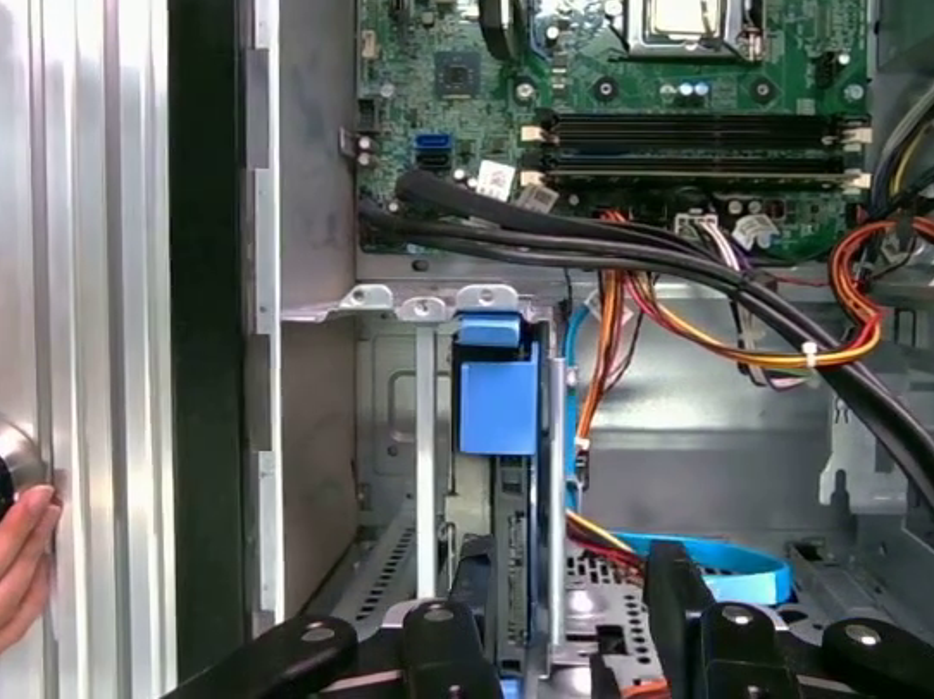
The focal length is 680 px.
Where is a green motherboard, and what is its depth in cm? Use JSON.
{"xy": [433, 80], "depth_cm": 33.0}
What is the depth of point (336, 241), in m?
0.31
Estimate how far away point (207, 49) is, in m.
0.17
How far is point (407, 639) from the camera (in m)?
0.10
